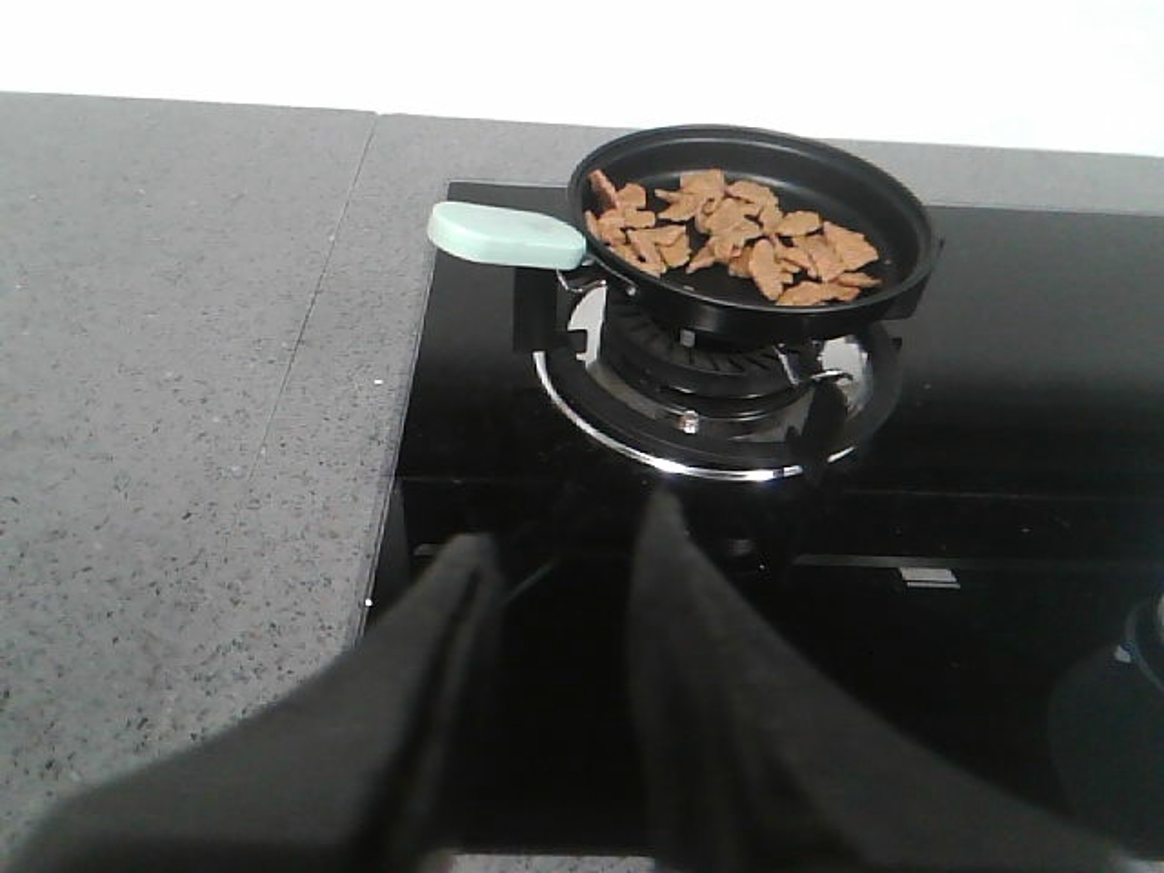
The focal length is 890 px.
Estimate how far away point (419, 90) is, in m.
0.647
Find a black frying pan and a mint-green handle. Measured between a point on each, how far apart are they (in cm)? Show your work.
Black frying pan: pixel (819, 177), depth ≈ 45.4 cm
Mint-green handle: pixel (486, 235), depth ≈ 31.0 cm
Difference across the image ≈ 16.3 cm
Depth difference = 45.4 - 31.0 = 14.4 cm
Total distance = √(difference across the image² + depth difference²) = √(16.3² + 14.4²) = 21.7 cm
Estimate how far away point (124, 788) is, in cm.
6.0
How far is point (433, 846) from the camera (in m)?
0.079
